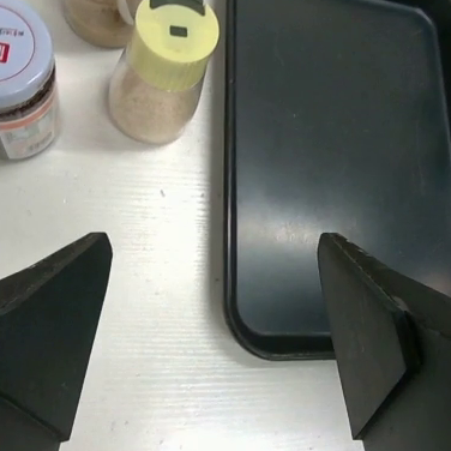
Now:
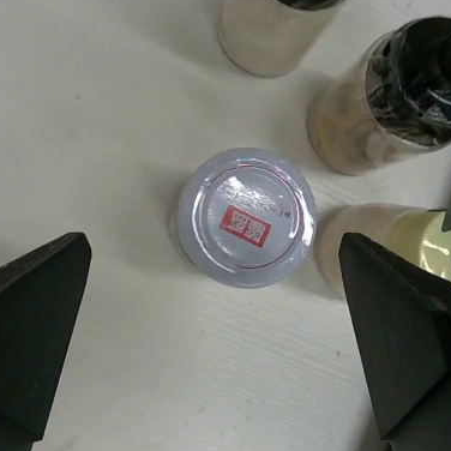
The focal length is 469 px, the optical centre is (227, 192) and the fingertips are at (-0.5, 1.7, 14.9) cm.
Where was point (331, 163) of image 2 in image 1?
[97, 40]
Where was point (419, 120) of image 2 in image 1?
out of view
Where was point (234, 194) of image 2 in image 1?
out of view
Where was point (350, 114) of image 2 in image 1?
out of view
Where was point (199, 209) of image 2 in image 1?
out of view
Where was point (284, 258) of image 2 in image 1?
[30, 68]
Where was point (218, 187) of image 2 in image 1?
out of view
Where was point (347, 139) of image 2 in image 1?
out of view
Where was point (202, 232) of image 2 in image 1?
out of view
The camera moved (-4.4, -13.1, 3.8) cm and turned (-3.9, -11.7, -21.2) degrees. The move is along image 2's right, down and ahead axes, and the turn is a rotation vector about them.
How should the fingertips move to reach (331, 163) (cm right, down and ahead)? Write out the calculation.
In image 1: (97, 40)
Lens distortion: small
Corrected for the turn = (97, 40) rotated by (3.9, 11.7, 21.2) degrees = (261, -11)
Shift in y = -11 - 163 = -174 px
Pixels from centre = -11 - 192 = -203 px
Depth = (focal length · move down - pixels from centre · move ahead) / shift = (469 · (-13.1) - (-203) · 3.8) / (-174) = (-6143.9 - (-771.4)) / (-174) = -5372.5 / (-174) = 30.9 cm
Right of the camera = (x - centre x) · depth / focal length = (331 - 227) · 30.9 / 469 = 6.9 cm
Down from the camera = (y - centre y) · depth / focal length = (163 - 192) · 30.9 / 469 = -1.9 cm
Offset = (right, down, depth) - fingertips = (6.9, -1.9, 30.9) - (-0.5, 1.7, 14.9) = (7.4, -3.6, 16.0) cm
Would the fingertips close on that exact spot? no
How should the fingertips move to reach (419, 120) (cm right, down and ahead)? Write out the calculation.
In image 1: out of view, so can't triangulate
Estimated depth ≈ 20.9 cm
Right of the camera = (x - centre x) · depth / focal length = (419 - 227) · 20.9 / 469 = 8.6 cm
Down from the camera = (y - centre y) · depth / focal length = (120 - 192) · 20.9 / 469 = -3.2 cm
Offset = (right, down, depth) - fingertips = (8.6, -3.2, 20.9) - (-0.5, 1.7, 14.9) = (9.1, -4.9, 6.0) cm
Would the fingertips close on that exact spot? no
